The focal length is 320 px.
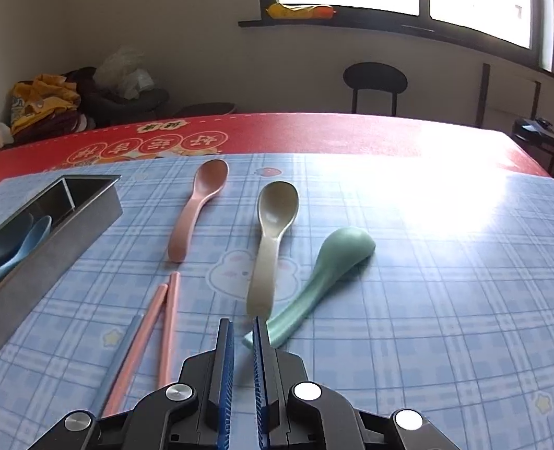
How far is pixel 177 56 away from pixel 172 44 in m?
0.06

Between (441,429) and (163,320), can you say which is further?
(163,320)

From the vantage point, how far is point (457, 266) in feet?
0.77

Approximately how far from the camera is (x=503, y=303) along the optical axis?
0.20 m

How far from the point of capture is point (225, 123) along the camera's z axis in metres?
0.54

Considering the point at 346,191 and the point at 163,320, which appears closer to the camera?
the point at 163,320

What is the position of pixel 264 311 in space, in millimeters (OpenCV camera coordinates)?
(-7, 53, 192)

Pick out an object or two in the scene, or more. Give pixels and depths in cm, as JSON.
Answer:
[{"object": "pink spoon", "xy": [196, 210], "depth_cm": 27.2}, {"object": "black chair", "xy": [374, 84], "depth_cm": 111.5}, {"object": "green spoon", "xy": [318, 283], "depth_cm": 21.3}, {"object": "beige spoon", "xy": [272, 240], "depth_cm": 23.2}]

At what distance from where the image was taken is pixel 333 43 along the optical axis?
111.1 cm

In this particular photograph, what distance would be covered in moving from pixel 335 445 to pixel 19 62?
135.8 cm

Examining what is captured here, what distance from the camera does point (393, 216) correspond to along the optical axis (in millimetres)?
291

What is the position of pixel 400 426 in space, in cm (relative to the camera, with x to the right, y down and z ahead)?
(3.0, 4.5, 5.9)

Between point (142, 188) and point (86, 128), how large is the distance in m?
0.71

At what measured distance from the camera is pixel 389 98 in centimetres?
117.0

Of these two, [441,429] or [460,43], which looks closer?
[441,429]

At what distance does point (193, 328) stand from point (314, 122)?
1.414 ft

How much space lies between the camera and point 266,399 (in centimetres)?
7.3

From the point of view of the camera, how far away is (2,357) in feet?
0.51
